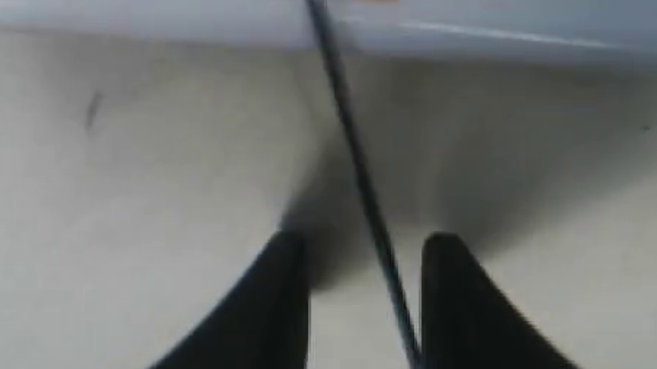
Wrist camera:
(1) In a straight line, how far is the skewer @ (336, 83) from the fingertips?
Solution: 1.4 in
